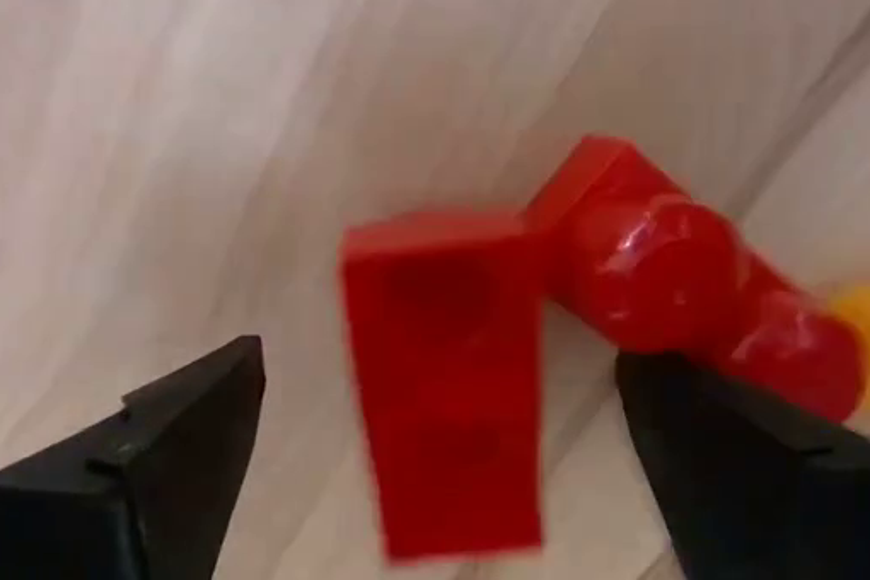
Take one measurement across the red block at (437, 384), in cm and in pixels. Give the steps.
Real span ≈ 2.8 cm
Opposite edges: (359, 392), (538, 374)
Apparent span = √((538 - 359)² + (392 - 374)²) = 180 px
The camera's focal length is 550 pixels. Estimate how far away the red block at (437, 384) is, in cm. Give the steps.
Distance from the camera = focal length · real span / apparent span = 550 · 2.8 / 180 = 8.6 cm
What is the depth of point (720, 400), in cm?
7.5
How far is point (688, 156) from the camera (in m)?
0.12
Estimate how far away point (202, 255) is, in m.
0.12
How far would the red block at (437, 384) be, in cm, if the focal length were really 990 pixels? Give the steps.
Distance from the camera = focal length · real span / apparent span = 990 · 2.8 / 180 = 15.4 cm
